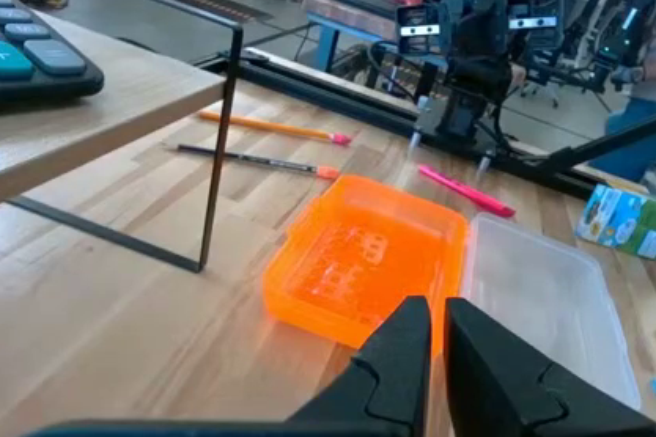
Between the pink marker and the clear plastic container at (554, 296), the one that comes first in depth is the clear plastic container.
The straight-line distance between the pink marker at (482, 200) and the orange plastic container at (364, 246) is 0.217 m.
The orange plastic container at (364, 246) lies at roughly 0.474 m from the camera.
